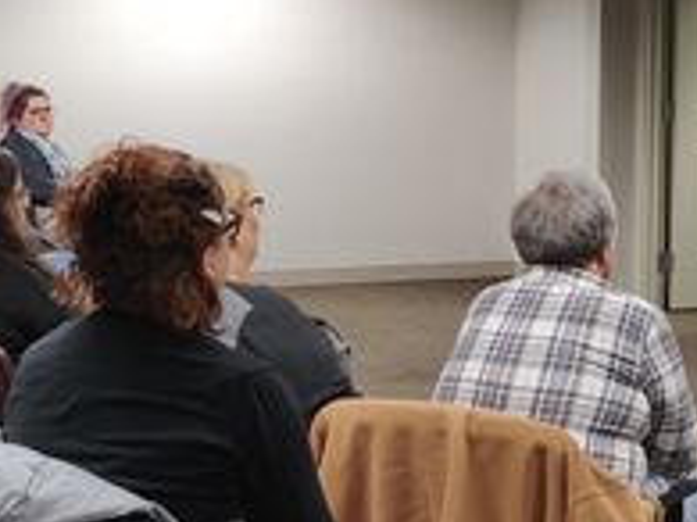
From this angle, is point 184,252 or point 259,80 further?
point 259,80

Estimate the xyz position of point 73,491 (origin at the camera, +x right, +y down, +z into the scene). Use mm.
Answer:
(-305, 255, 2137)

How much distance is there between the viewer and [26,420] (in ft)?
8.31

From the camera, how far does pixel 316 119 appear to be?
34.5 feet

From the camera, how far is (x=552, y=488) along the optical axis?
2.86m

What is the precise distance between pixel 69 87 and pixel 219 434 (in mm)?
7762

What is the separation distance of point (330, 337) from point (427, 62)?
290 inches

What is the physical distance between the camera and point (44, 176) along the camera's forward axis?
24.5ft

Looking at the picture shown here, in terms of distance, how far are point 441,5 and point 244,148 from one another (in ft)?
4.56

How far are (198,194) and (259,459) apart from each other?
39 cm

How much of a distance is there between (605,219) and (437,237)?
748 cm

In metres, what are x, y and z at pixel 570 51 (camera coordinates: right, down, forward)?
(1.18, -1.11, 9.84)

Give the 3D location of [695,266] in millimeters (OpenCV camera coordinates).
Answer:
(1765, 28, 9448)

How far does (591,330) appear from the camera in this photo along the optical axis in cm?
318

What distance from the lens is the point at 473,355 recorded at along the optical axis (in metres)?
3.29

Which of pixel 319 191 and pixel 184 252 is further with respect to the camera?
pixel 319 191

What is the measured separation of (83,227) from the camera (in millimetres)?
2563

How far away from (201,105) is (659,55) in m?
2.58

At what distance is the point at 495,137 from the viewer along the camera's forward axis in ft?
35.4

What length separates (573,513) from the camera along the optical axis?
9.36ft
